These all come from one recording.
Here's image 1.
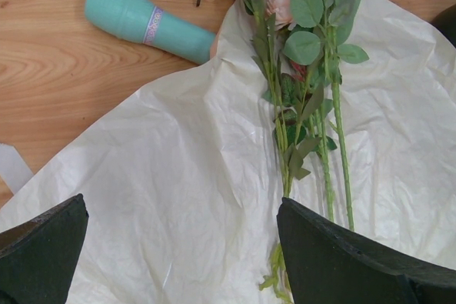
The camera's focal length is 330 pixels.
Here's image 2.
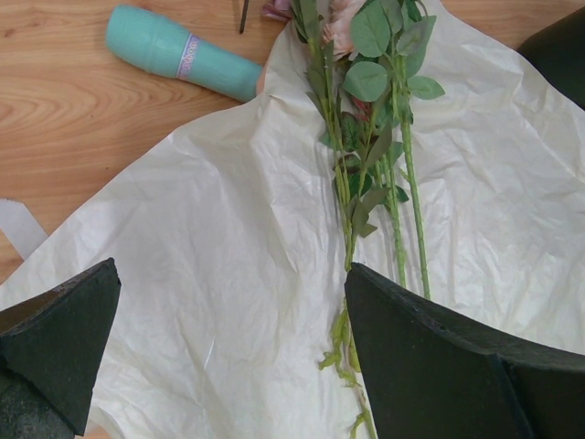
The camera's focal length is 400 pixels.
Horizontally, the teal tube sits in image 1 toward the left.
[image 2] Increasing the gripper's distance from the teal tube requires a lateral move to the right.
